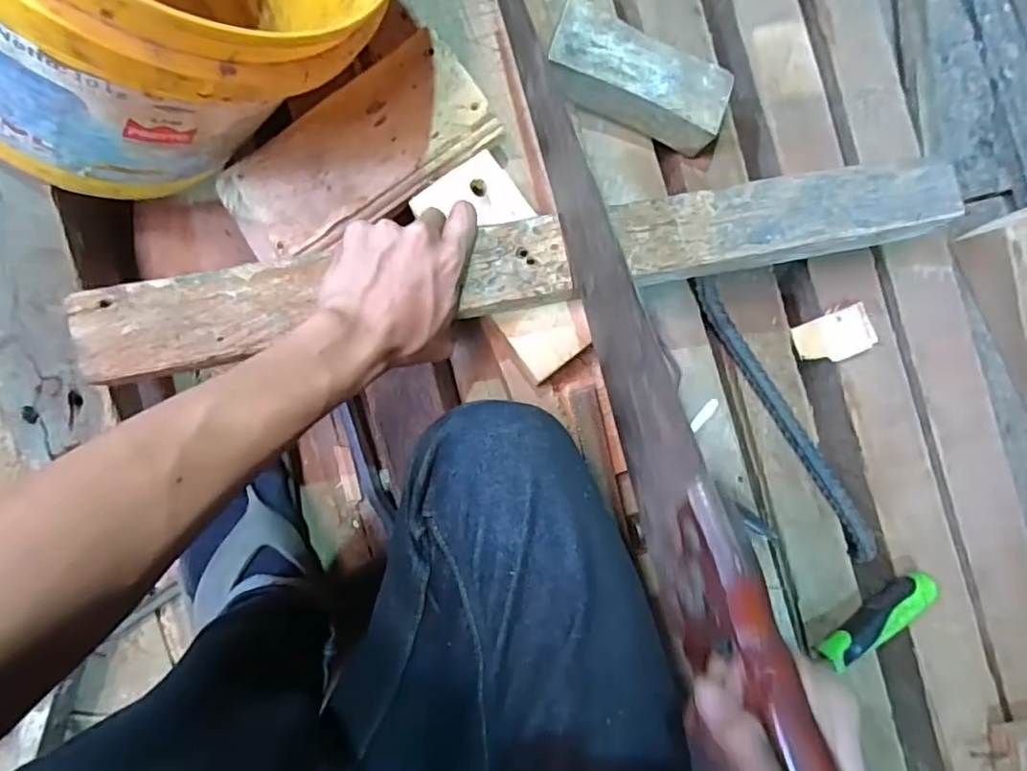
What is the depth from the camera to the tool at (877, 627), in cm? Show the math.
Edge pixels: (825, 661), (932, 577)
True span parallel to the image plane ≈ 12.1 cm
Span in pixels = √((932 - 825)² + (661 - 577)²) = 136 px
Focal length ≈ 600 px
Distance = focal length × true span / span in pixels = 600 × 12.1 / 136 = 53.4 cm
